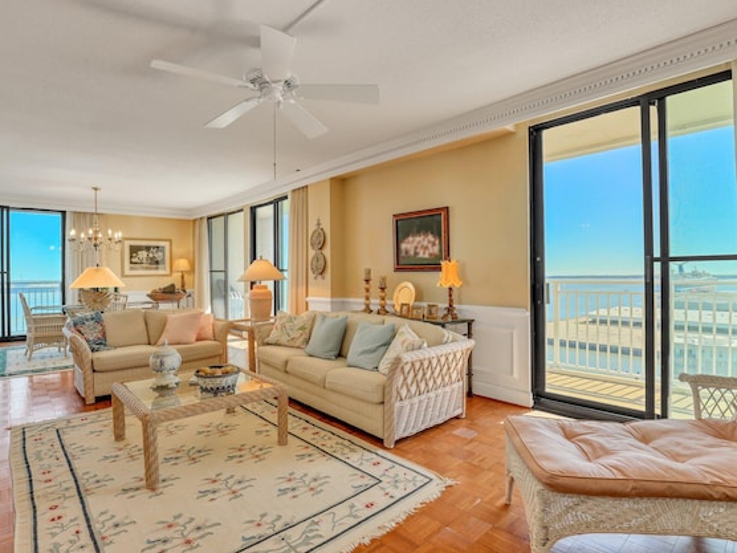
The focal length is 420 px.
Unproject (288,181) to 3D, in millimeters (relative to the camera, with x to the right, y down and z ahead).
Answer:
(-1229, -1457, 6383)

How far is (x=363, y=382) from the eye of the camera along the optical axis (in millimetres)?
3079

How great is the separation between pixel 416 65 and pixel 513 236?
181cm

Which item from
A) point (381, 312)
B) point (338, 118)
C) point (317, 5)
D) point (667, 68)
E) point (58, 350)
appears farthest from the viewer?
point (58, 350)

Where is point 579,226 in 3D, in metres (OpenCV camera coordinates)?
(2.06, -0.49, 4.17)

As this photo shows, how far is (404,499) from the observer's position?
2274 millimetres

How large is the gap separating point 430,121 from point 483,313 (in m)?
1.96

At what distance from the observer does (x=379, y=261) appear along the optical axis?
5334 millimetres

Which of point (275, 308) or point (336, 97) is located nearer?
point (336, 97)

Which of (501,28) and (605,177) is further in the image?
(605,177)

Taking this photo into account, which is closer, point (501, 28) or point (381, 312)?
point (501, 28)

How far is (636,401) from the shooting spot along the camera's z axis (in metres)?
4.14

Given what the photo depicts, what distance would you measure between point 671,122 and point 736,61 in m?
0.49

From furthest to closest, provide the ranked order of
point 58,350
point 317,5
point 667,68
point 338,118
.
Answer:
point 58,350, point 338,118, point 667,68, point 317,5

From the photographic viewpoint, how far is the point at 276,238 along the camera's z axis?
7099mm

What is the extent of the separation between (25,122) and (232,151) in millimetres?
1963

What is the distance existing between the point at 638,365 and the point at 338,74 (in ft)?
13.6

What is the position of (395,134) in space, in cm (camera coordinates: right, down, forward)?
(29, -153, 455)

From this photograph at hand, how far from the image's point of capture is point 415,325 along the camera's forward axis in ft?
12.0

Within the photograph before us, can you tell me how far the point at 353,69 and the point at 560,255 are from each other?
2547 millimetres

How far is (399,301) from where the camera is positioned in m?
4.81

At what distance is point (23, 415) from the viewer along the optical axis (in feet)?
11.8

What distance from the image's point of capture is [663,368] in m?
3.18
